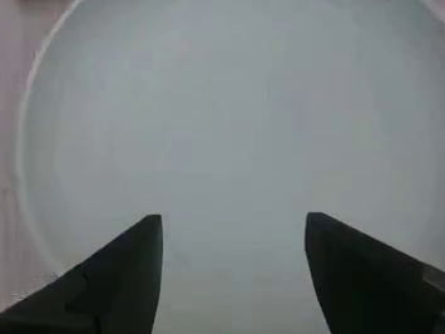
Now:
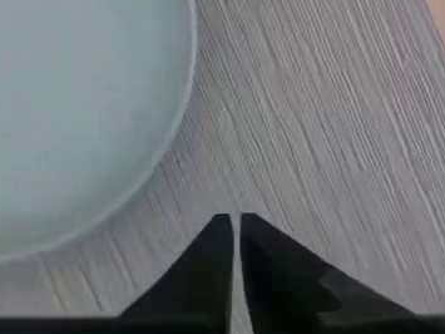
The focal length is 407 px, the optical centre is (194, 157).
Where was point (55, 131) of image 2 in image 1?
hidden
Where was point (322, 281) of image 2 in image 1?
on the gripper
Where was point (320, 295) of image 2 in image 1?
on the gripper
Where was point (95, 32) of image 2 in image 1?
[359, 134]
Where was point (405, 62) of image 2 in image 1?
out of view
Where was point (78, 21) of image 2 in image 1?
[341, 121]
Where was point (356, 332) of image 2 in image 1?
on the gripper
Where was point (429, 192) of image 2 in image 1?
out of view
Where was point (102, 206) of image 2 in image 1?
out of view
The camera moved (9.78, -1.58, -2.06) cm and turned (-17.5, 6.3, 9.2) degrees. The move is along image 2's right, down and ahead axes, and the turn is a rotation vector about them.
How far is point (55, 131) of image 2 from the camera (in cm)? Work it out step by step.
Same point in image 1: hidden, so can't triangulate
Depth ≈ 19.9 cm
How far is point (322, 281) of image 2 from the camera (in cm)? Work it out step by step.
Same point in image 1: it moves with the camera, so can't triangulate
Depth ≈ 6.7 cm
